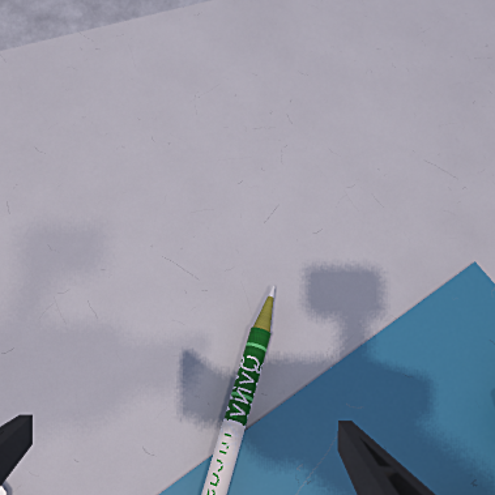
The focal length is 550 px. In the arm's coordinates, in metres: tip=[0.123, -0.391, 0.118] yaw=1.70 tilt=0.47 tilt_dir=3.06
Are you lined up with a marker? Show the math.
Marker: pixel (234, 423)
Where the gripper would land: (169, 457)
Offset right in the picture ≈ 0.030 m
Offset up in the picture ≈ 0.015 m
Picture right, in the arm's axes = (cos(yaw), sin(yaw)) = (cos(1.70), sin(1.70)) = (-0.129, 0.992)
Picture up, in the arm's axes = (-sin(yaw), cos(yaw)) = (-0.992, -0.129)
Move = offset right * picture right + offset up * picture up = 0.030 * (-0.129, 0.992) + 0.015 * (-0.992, -0.129) = (-0.019, 0.028) m
Goal = tip + move = (0.123, -0.391) + (-0.019, 0.028) = (0.104, -0.363) m
Distance to move = sqrt((-0.019)^2 + 0.028^2) = 0.034 m
Lined up (within 0.02 m)? 0.034 >= 0.02, so no
